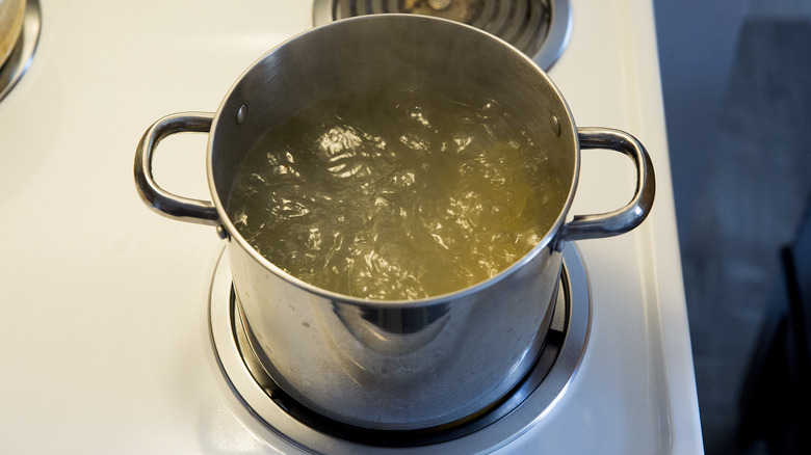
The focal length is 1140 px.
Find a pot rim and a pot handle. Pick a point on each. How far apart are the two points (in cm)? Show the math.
Pot rim: at (399, 302), depth: about 66.6 cm
Pot handle: at (639, 194), depth: about 73.3 cm
Difference in the image plane: about 16.8 cm
Depth difference = 73.3 - 66.6 = 6.7 cm
Distance = sqrt(difference in the image plane^2 + depth difference^2) = sqrt(16.8^2 + 6.7^2) = 18.1 cm
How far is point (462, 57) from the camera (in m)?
0.835
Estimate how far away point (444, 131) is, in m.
0.890
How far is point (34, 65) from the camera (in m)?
0.947
